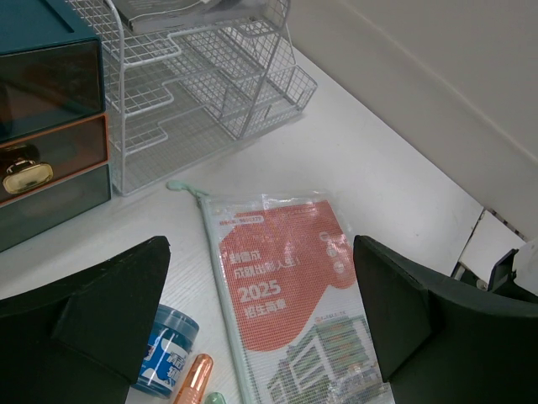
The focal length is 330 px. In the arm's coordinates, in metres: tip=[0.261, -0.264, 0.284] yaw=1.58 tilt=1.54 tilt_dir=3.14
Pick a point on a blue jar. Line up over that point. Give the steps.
Blue jar: at (174, 332)
Where the gripper would land: (186, 365)
Gap right in the image ≈ -0.021 m
Gap up in the image ≈ 0.019 m
Image right, in the arm's axes = (cos(yaw), sin(yaw)) = (cos(1.58), sin(1.58)) = (-0.009, 1.000)
Image up, in the arm's axes = (-sin(yaw), cos(yaw)) = (-1.000, -0.009)
Move = gap right · image right + gap up · image up = -0.021 · (-0.009, 1.000) + 0.019 · (-1.000, -0.009) = (-0.019, -0.021) m
New position = tip + move = (0.261, -0.264) + (-0.019, -0.021) = (0.242, -0.285) m
Length of the move = √((-0.019)² + (-0.021)²) = 0.028 m
Lined up before moving (within 0.02 m)? 0.028 ≥ 0.02, so no
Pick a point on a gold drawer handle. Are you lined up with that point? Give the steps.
Gold drawer handle: at (27, 174)
Where the gripper would land: (186, 365)
Gap right in the image ≈ -0.171 m
Gap up in the image ≈ 0.119 m
Image right, in the arm's axes = (cos(yaw), sin(yaw)) = (cos(1.58), sin(1.58)) = (-0.009, 1.000)
Image up, in the arm's axes = (-sin(yaw), cos(yaw)) = (-1.000, -0.009)
Move = gap right · image right + gap up · image up = -0.171 · (-0.009, 1.000) + 0.119 · (-1.000, -0.009) = (-0.117, -0.172) m
New position = tip + move = (0.261, -0.264) + (-0.117, -0.172) = (0.144, -0.436) m
Length of the move = √((-0.117)² + (-0.172)²) = 0.208 m
Lined up (within 0.02 m)? 0.208 ≥ 0.02, so no
